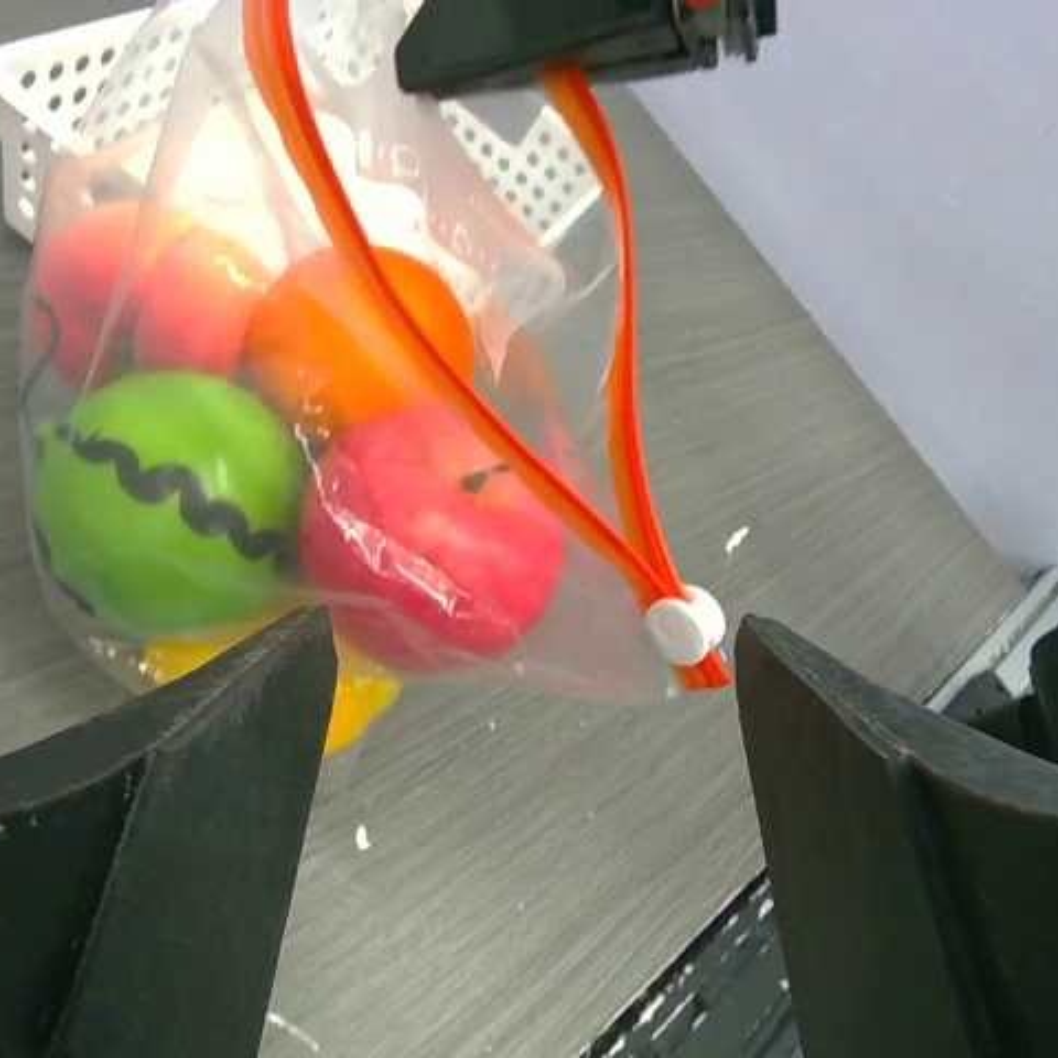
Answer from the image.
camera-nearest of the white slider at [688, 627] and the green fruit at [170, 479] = white slider
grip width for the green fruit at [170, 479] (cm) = 8
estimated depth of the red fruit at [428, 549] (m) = 0.23
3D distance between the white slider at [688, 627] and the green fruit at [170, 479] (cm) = 14
